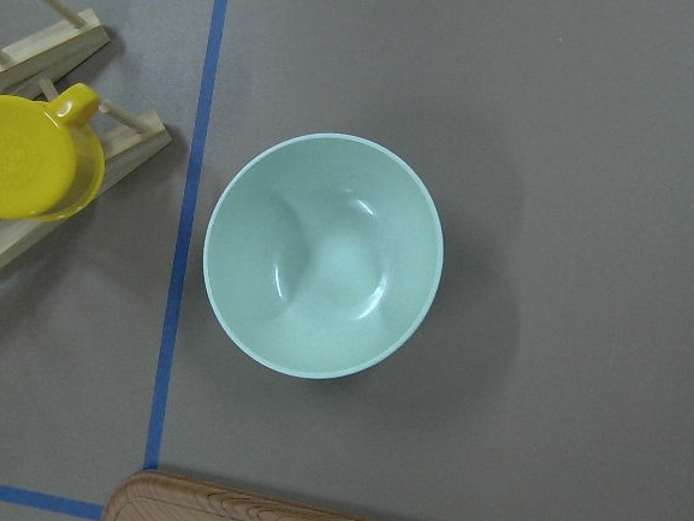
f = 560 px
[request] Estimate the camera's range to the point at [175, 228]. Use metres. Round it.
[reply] It's about 0.39 metres away.
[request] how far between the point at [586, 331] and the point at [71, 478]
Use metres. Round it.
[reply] I'd say 0.34 metres.
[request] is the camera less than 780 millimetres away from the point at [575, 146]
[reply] yes
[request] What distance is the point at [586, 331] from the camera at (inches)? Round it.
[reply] 13 inches.
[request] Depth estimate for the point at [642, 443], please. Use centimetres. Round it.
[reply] The point at [642, 443] sits about 31 centimetres away.
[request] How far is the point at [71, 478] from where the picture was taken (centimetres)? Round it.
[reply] 38 centimetres, roughly.
